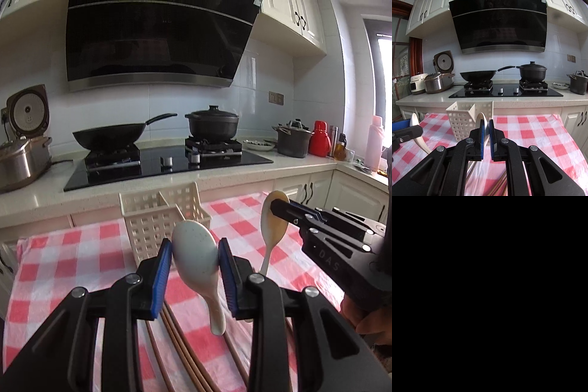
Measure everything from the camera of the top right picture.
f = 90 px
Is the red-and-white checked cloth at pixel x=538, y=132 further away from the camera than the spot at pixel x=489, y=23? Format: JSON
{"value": false}
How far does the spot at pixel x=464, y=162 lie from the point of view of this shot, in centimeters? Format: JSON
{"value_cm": 5.4}
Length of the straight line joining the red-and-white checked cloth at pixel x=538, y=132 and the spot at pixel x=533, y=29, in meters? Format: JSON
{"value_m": 0.898}
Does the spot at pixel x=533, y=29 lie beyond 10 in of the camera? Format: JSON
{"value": true}
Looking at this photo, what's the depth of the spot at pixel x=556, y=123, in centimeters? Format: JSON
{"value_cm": 39.1}
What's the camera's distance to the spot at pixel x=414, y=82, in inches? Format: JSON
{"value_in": 30.5}
